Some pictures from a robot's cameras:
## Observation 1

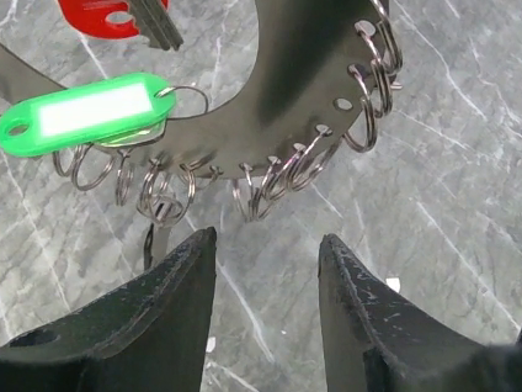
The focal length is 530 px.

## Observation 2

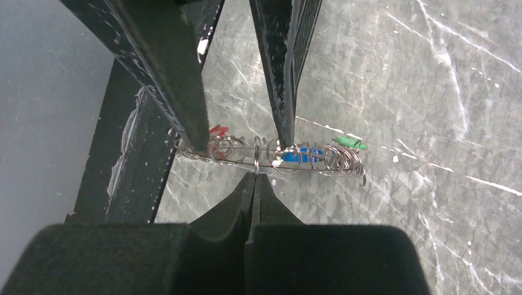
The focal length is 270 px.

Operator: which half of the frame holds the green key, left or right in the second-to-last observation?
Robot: left
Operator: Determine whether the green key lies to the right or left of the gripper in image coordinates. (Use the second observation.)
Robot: right
